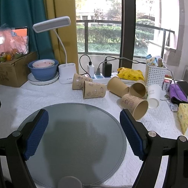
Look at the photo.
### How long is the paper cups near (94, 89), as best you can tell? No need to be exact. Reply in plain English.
That's around 0.09 metres.

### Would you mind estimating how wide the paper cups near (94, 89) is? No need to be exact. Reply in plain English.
The paper cups near (94, 89): about 0.06 metres.

